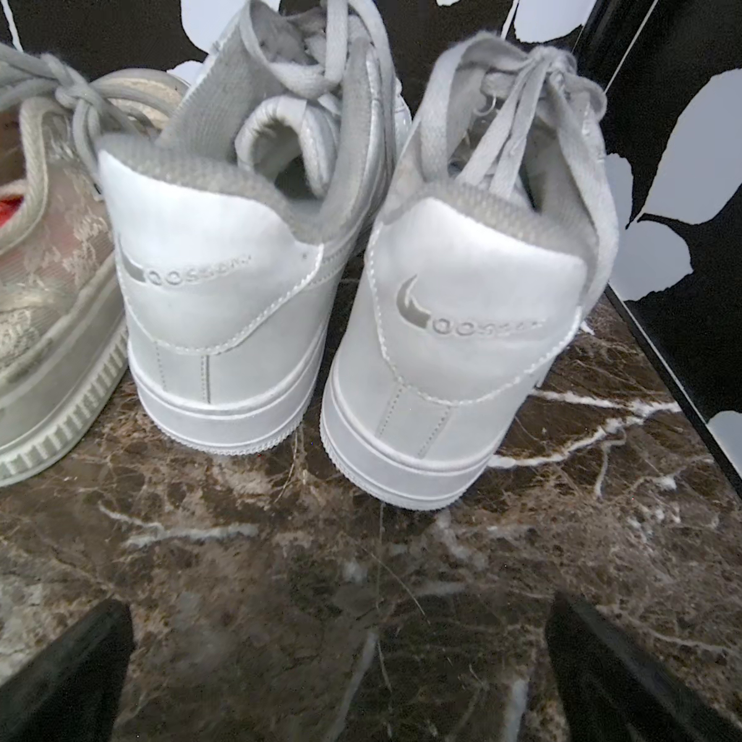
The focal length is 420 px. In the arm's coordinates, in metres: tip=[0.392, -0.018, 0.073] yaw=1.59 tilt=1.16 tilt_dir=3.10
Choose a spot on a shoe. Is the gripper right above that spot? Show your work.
Shoe: pixel (489, 258)
Spot straight below the gripper: (309, 662)
Error right in the image ≈ 0.026 m
Error up in the image ≈ 0.056 m
Image right, in the arm's axes = (cos(yaw), sin(yaw)) = (cos(1.59), sin(1.59)) = (-0.019, 1.000)
Image up, in the arm's axes = (-sin(yaw), cos(yaw)) = (-1.000, -0.019)
Move = error right × image right + error up × image up = 0.026 × (-0.019, 1.000) + 0.056 × (-1.000, -0.019) = (-0.056, 0.025) m
Target = tip + move = (0.392, -0.018) + (-0.056, 0.025) = (0.336, 0.007) m
Distance to move = √((-0.056)² + 0.025²) = 0.061 m
Lined up (within 0.02 m)? 0.061 ≥ 0.02, so no
